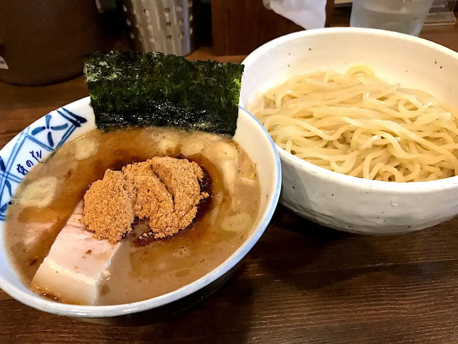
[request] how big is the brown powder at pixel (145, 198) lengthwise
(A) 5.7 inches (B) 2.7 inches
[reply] B
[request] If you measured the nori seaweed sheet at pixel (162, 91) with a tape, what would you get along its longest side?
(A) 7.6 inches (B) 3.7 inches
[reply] B
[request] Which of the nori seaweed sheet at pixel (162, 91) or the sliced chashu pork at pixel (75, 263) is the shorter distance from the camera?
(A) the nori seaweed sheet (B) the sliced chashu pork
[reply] B
